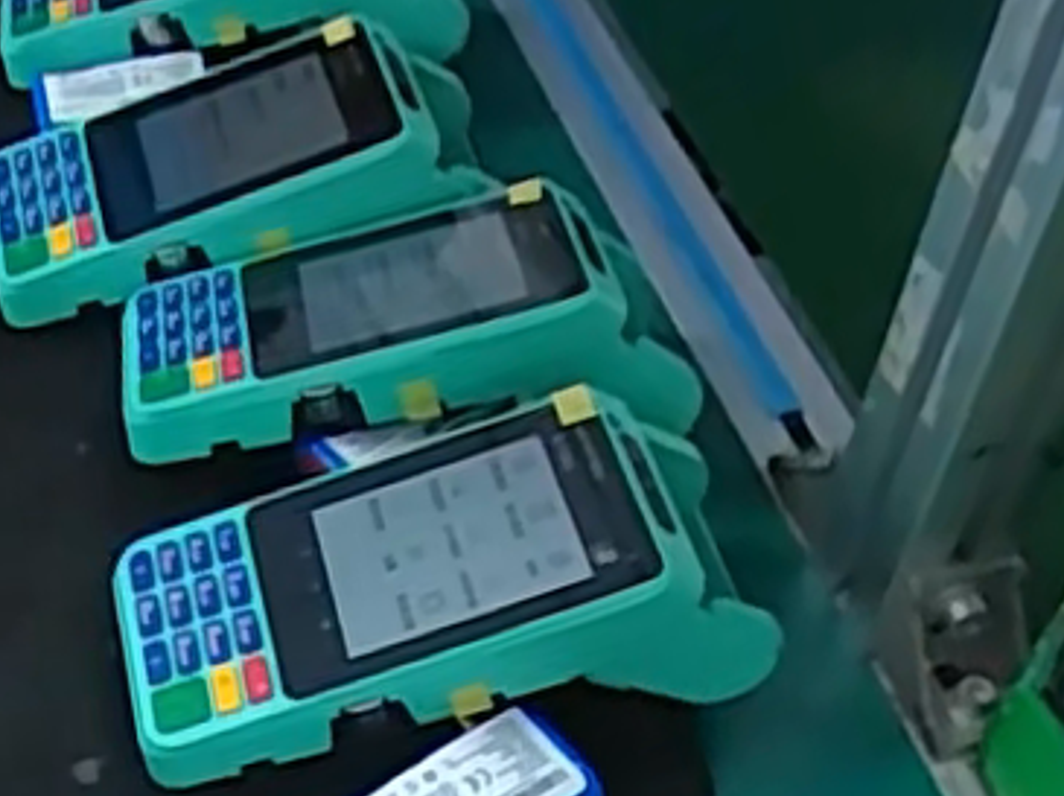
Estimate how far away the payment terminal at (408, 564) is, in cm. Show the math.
Endpoints: (133, 728), (777, 621)
Real size ≈ 17.7 cm
Size in the image = √((777 − 133)² + (728 − 621)²) = 653 px
Focal length ≈ 1700 px
Depth = focal length × real size / size in the image = 1700 × 17.7 / 653 = 46.1 cm
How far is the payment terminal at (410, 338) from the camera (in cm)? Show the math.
Endpoints: (120, 405), (696, 373)
Real size ≈ 17.8 cm
Size in the image = √((696 − 120)² + (405 − 373)²) = 577 px
Depth = focal length × real size / size in the image = 1700 × 17.8 / 577 = 52.4 cm
